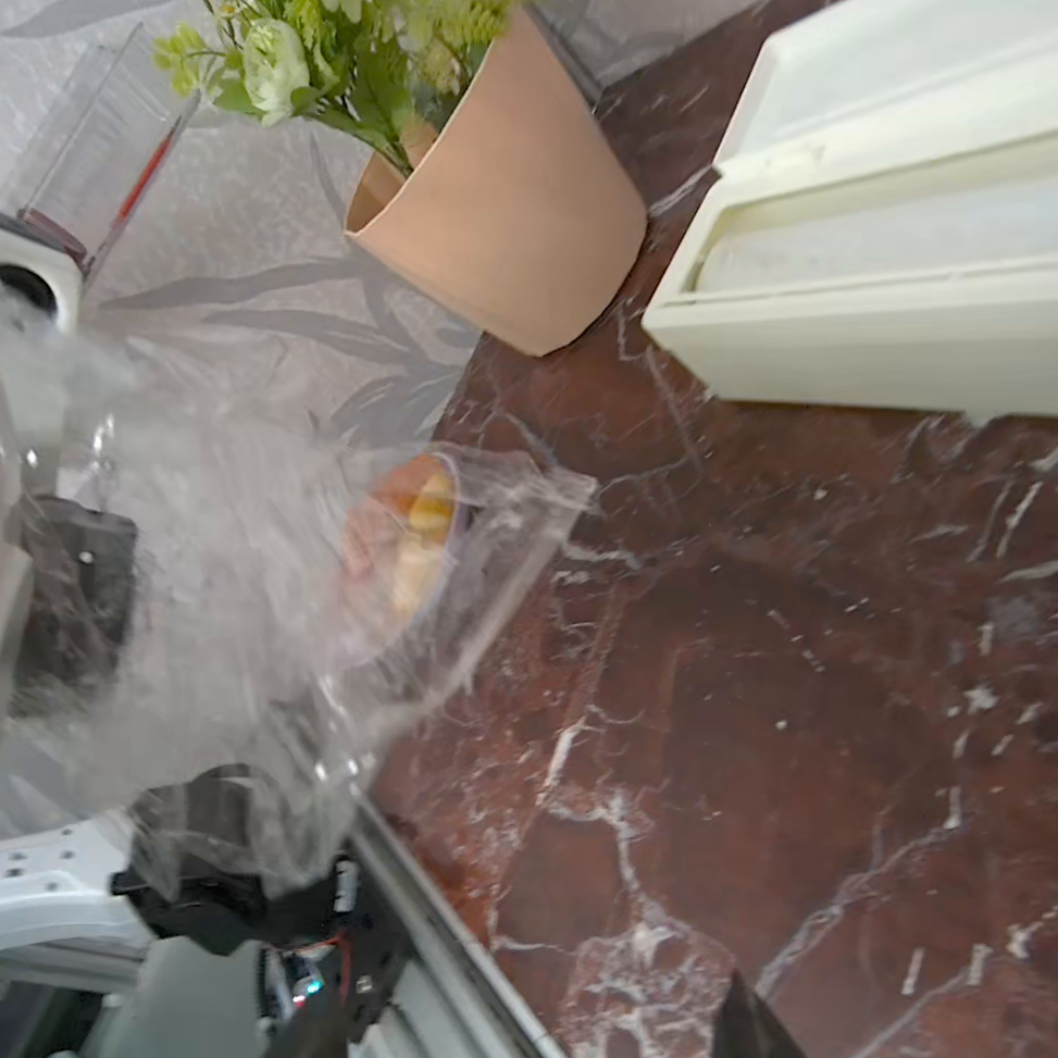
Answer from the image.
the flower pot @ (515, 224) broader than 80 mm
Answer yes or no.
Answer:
yes
